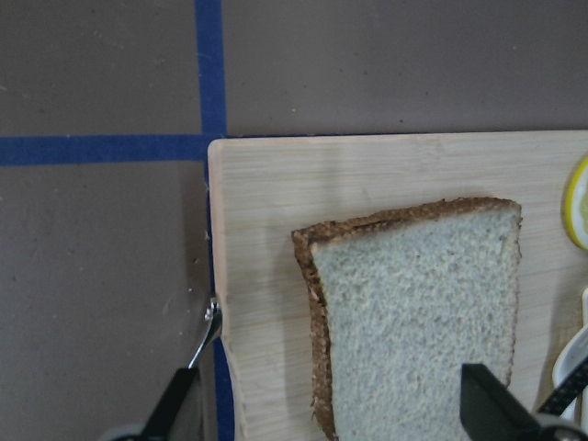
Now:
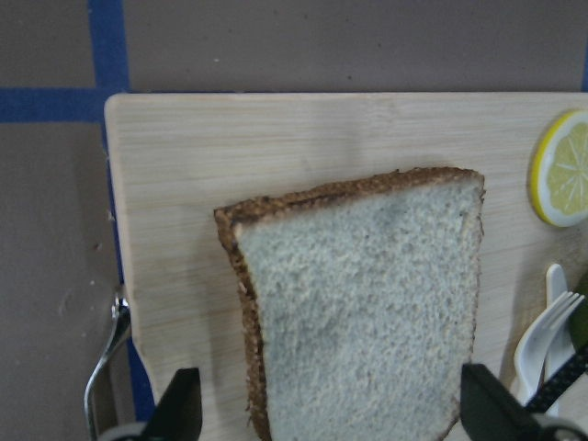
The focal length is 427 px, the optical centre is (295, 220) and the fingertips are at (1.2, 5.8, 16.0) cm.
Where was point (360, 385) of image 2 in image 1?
[411, 387]
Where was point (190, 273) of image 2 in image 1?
[271, 283]
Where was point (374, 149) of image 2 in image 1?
[423, 181]
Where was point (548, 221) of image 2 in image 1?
[582, 247]
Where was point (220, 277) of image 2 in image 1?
[294, 287]
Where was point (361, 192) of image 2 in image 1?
[414, 218]
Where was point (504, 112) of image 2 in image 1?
[539, 149]
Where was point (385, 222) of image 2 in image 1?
[434, 244]
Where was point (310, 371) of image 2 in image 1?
[368, 372]
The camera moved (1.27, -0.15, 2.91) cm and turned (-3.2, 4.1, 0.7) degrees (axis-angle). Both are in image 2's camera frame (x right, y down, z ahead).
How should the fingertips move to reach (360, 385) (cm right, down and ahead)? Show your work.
In image 1: (411, 387)
Lens distortion: small
With the camera's turn undone = (411, 387) rotated by (3.2, -4.1, -0.7) degrees = (379, 356)
Disparity in y = 356 − 385 = -29 px
Pixels from centre = 356 − 220 = 136 px
Depth = (focal length × move down − pixels from centre × move ahead) / disparity = (427 × (-0.15) − 136 × 2.91) / (-29) = (-64.05 − 395.76) / (-29) = -459.81 / (-29) = 15.9 cm
Right of the camera = (x − centre x) × depth / focal length = (360 − 295) × 15.9 / 427 = 2.4 cm
Down from the camera = (y − centre y) × depth / focal length = (385 − 220) × 15.9 / 427 = 6.1 cm
From the fingertips = (right, down, depth) − fingertips = (2.4, 6.1, 15.9) − (1.2, 5.8, 16.0) = (1.2, 0.3, -0.1) cm
Between the fingers? yes
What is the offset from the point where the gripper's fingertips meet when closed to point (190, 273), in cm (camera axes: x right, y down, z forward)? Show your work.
In image 1: (271, 283)
Lens distortion: small
With the camera's turn undone = (271, 283) rotated by (3.2, -4.1, -0.7) degrees = (241, 260)
Disparity in x = 241 − 190 = 51 px
Pixels from centre = 241 − 295 = -54 px
Depth = (focal length × move right − pixels from centre × move ahead) / disparity = (427 × 1.27 − (-54) × 2.91) / 51 = (542.29 − (-157.14)) / 51 = 699.43 / 51 = 13.7 cm
Right of the camera = (x − centre x) × depth / focal length = (190 − 295) × 13.7 / 427 = -3.4 cm
Down from the camera = (y − centre y) × depth / focal length = (273 − 220) × 13.7 / 427 = 1.7 cm
From the fingertips = (right, down, depth) − fingertips = (-3.4, 1.7, 13.7) − (1.2, 5.8, 16.0) = (-4.6, -4.1, -2.3) cm
Between the fingers? no
